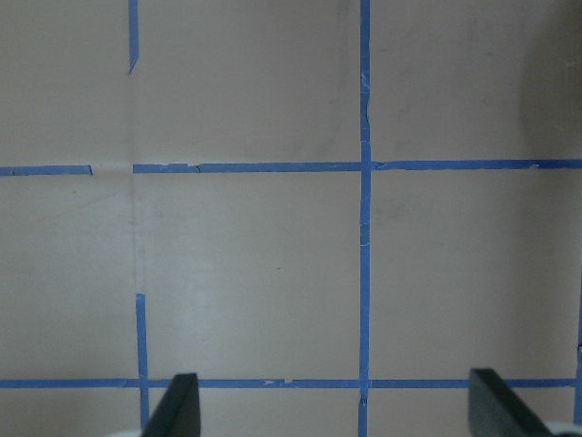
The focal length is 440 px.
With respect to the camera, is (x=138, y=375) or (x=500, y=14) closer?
(x=500, y=14)

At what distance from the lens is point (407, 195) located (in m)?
0.473

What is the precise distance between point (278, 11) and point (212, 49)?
0.259ft

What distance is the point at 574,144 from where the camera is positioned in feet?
1.518

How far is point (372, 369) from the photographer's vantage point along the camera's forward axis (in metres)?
0.491

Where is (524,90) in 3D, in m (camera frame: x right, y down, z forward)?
(0.244, -0.134, 0.460)

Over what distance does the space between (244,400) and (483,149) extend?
1.241 ft

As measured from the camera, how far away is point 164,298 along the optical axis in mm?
493

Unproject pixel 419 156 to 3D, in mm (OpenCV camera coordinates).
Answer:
(136, -66, 470)

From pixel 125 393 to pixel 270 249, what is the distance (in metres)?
0.234

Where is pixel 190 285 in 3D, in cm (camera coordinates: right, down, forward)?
(-11.0, 7.4, 49.1)

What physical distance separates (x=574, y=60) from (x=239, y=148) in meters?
0.362

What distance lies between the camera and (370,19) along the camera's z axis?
461mm

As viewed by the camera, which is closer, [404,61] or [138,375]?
[404,61]

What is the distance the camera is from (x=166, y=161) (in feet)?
1.576

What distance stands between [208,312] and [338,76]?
11.41 inches

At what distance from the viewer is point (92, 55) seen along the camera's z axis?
0.475 metres

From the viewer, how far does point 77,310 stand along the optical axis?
499mm

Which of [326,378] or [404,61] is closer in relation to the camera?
[404,61]

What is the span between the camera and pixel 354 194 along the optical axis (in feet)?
1.560

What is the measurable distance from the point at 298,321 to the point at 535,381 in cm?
27.0
